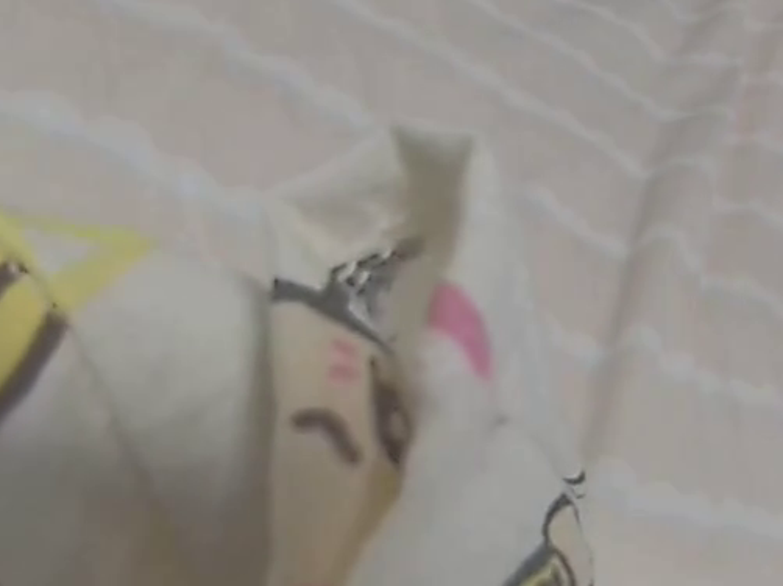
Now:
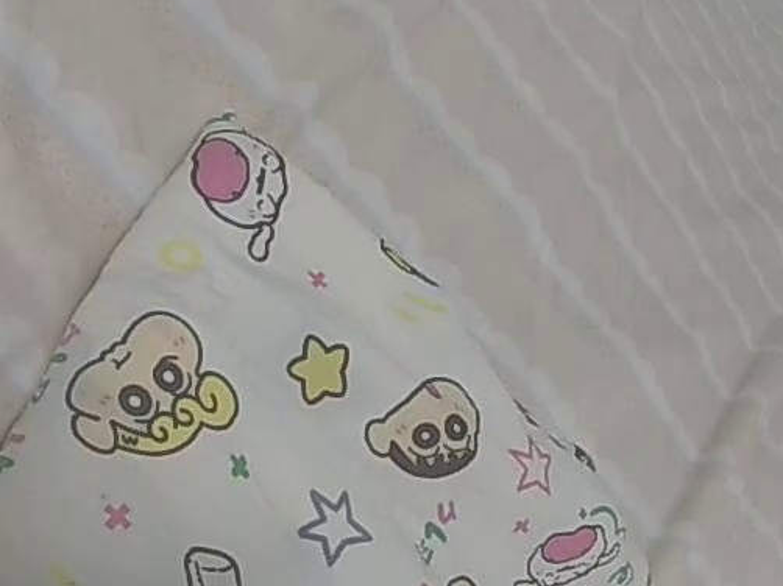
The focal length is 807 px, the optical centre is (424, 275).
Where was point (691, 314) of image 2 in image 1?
[516, 168]
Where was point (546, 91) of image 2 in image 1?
out of view
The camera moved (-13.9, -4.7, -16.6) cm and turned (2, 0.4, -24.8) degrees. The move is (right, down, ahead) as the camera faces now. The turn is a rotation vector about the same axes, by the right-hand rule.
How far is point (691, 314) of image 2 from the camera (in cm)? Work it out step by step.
Match in image 1: (516, 168)
Lens distortion: too large to triangulate
Estimated depth ≈ 58.9 cm
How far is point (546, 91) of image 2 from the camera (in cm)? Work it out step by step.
Match in image 1: out of view, so can't triangulate
Estimated depth ≈ 49.5 cm
